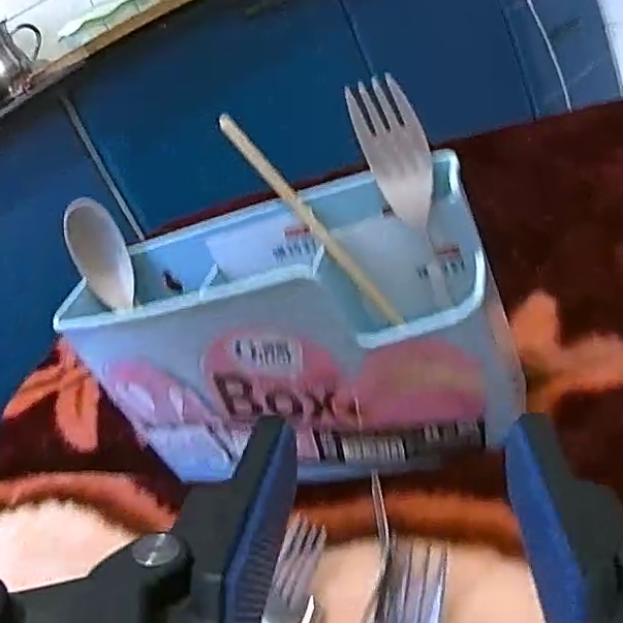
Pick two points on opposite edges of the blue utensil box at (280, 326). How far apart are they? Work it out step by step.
Actual size ≈ 12.6 cm
Edge pixels: (245, 209), (327, 479)
Size in the image = sqrt((327 - 245)^2 + (479 - 209)^2) = 282 px
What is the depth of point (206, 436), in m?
0.276
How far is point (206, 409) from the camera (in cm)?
26.2
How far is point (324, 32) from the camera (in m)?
0.956
